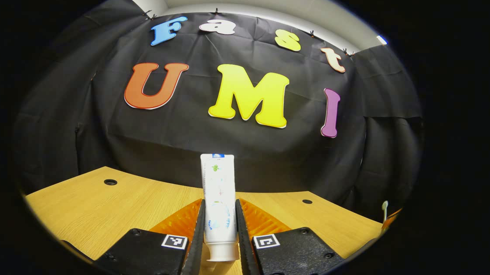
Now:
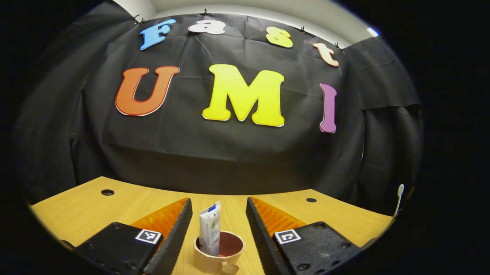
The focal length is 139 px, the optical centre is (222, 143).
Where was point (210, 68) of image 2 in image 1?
[219, 67]
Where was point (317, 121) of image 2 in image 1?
[319, 125]
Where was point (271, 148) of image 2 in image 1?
[272, 148]
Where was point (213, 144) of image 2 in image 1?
[217, 141]
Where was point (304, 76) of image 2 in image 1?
[309, 80]
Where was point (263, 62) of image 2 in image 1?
[270, 65]
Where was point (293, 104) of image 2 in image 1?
[296, 107]
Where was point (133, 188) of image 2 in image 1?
[135, 179]
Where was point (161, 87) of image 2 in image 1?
[170, 83]
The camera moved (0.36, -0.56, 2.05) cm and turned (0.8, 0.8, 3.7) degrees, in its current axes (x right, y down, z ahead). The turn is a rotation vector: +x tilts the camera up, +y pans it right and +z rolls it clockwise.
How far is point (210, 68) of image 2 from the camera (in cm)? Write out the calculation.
Match in image 1: (219, 67)
Lens distortion: too large to triangulate
Depth ≈ 50.4 cm
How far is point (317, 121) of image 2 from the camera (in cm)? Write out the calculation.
Match in image 1: (319, 125)
Lens distortion: too large to triangulate
Depth ≈ 54.2 cm
